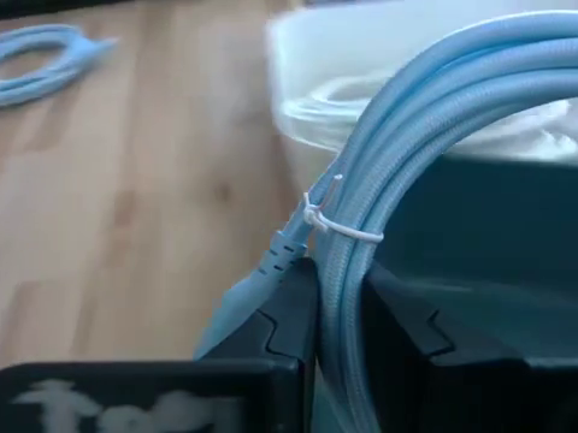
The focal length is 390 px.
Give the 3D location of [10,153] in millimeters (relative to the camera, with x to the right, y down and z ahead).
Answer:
(-225, -51, 324)

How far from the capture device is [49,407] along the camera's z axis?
0.120ft

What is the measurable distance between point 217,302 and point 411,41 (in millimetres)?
216

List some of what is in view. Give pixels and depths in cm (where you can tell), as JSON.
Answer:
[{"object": "white tie", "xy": [337, 226]}, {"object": "coiled light blue USB cable", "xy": [489, 98]}, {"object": "coil", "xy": [337, 271], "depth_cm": 9.0}, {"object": "white bin", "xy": [320, 60], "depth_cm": 26.6}, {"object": "dark teal bin", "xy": [525, 251], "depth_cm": 16.3}]

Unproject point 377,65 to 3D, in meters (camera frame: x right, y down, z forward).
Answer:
(0.063, -0.107, 0.274)

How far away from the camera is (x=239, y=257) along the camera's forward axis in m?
0.234

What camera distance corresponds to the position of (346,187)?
9.3 cm

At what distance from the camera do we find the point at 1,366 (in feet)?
0.675

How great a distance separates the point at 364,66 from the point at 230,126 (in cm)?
11.5

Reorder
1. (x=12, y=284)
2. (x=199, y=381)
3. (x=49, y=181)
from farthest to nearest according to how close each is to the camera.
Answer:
(x=49, y=181)
(x=12, y=284)
(x=199, y=381)

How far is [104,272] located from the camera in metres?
0.238

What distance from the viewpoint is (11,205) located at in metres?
0.285

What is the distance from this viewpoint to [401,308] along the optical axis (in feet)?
0.250

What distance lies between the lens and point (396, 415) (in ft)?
0.250

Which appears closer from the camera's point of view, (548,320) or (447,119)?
(447,119)

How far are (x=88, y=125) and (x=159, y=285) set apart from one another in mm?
189

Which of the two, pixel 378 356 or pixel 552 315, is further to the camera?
pixel 552 315

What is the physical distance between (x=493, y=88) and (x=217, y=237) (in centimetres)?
18.8
